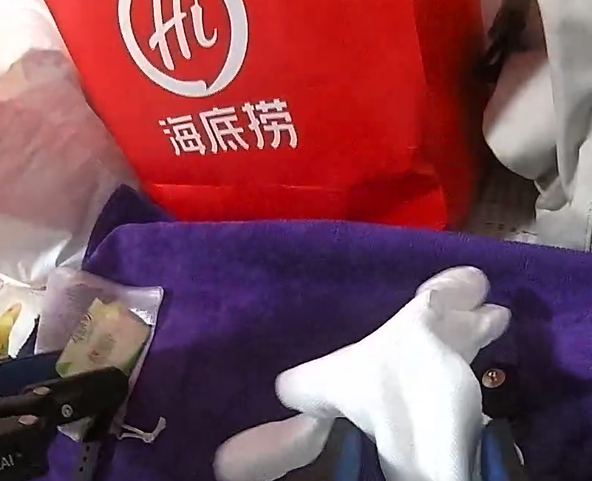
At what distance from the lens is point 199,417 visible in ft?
0.71

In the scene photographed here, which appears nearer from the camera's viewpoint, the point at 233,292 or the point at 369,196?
the point at 369,196

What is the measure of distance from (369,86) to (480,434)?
0.477ft

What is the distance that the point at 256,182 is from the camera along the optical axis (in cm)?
25.8

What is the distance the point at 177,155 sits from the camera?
278mm

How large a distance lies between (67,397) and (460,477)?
5.92 inches

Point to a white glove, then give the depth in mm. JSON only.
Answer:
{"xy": [410, 389], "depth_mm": 114}

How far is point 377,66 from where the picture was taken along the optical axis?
0.18 metres

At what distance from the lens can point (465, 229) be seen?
0.25 m

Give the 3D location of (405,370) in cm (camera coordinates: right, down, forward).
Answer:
(2.9, 3.5, 11.7)

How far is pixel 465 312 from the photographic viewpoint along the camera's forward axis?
0.13 metres

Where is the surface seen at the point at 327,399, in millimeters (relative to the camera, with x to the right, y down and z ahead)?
(9, 48, 132)

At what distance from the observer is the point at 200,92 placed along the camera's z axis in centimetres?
23.0

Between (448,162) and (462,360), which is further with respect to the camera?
(448,162)

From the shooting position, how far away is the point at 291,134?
22.2 cm

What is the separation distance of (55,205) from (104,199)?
42mm

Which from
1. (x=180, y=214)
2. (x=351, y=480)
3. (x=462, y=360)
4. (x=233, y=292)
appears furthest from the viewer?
(x=180, y=214)
